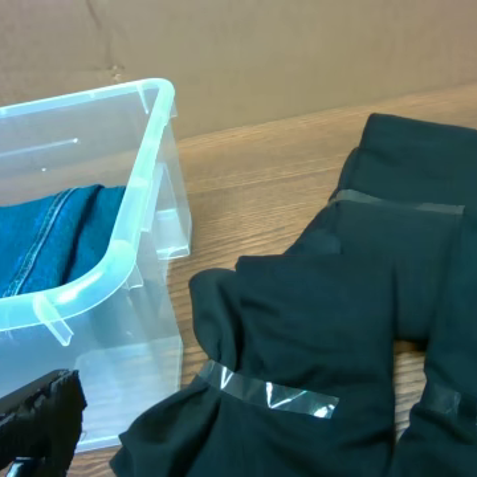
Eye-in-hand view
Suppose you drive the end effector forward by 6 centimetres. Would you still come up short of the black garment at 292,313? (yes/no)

yes

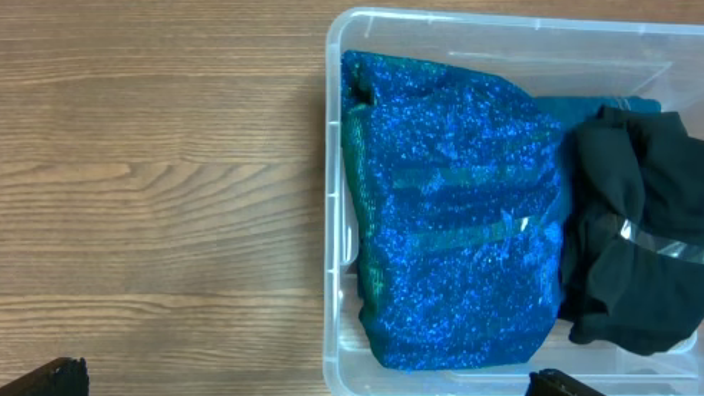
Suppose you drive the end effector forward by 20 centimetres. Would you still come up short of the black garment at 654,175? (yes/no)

yes

